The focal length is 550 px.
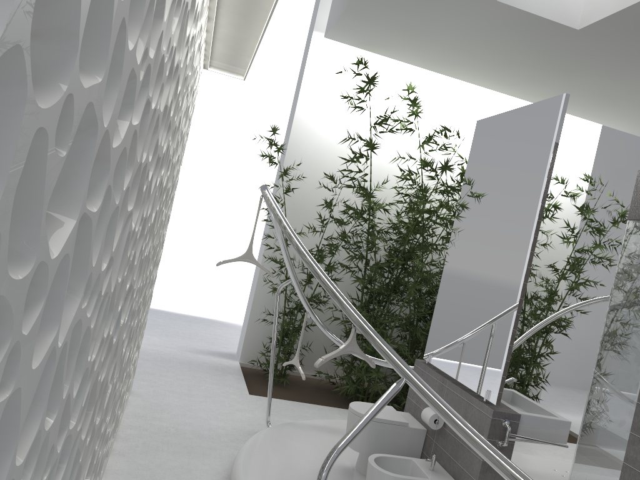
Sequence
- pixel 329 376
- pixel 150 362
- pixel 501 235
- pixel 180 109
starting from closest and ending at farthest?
pixel 180 109, pixel 501 235, pixel 150 362, pixel 329 376

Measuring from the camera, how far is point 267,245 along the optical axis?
684 centimetres

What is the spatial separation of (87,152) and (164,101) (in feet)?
3.87

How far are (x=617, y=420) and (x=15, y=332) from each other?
499 cm

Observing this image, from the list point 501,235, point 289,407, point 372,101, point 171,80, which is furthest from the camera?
point 372,101

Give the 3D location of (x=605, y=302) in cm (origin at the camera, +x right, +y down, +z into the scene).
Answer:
(566, 124, 1097)

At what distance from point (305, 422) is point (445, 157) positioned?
14.0ft

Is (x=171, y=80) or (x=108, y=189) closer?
(x=108, y=189)

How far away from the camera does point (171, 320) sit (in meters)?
8.76

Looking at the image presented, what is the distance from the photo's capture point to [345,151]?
732cm

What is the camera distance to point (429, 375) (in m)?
4.24

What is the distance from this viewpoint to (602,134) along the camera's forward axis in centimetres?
1074

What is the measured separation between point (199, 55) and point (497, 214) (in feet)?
7.90

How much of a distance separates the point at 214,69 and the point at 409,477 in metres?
3.90

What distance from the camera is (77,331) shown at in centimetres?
121

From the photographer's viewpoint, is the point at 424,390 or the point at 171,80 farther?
the point at 424,390

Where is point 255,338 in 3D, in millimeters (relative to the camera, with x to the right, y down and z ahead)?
(-830, 1275, 7181)

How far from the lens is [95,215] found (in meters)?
1.05

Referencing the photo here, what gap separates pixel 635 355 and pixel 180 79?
4120 mm

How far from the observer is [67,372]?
1216 mm

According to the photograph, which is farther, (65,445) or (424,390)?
(424,390)

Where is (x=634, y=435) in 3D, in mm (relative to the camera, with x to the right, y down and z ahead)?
(1345, 835, 2370)

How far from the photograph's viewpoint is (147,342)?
7097mm
